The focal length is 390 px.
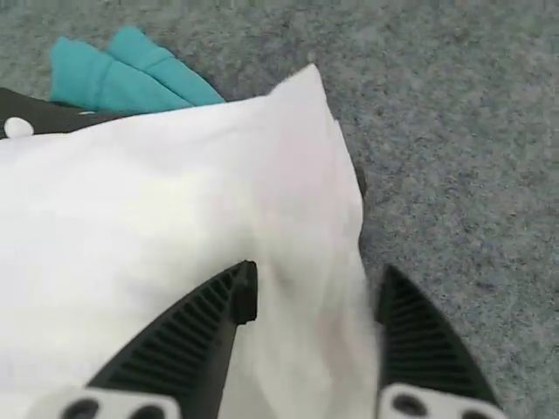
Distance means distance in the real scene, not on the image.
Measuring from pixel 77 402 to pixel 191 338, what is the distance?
2.9 cm

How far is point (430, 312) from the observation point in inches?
4.05

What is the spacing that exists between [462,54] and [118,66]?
206 millimetres

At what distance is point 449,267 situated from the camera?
210 millimetres

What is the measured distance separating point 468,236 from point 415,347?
0.141 metres

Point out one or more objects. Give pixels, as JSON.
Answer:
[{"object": "folded white cloth shirt", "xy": [157, 202]}]

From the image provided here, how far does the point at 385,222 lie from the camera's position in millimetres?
220

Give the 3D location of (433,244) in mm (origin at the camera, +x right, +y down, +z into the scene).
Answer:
(79, 19, 214)

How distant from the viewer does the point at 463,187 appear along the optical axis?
0.224 meters

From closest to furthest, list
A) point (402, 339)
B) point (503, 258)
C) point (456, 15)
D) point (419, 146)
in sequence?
point (402, 339)
point (503, 258)
point (419, 146)
point (456, 15)

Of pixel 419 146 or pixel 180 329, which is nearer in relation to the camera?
pixel 180 329

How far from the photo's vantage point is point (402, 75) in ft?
0.821

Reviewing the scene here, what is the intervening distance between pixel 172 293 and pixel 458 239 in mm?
153

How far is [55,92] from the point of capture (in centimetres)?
19.7

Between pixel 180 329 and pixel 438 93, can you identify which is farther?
pixel 438 93

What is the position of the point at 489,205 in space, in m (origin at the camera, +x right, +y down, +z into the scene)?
(0.112, -0.002, 0.219)

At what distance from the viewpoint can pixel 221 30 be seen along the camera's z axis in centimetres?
27.1

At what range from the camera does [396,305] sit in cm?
10.7
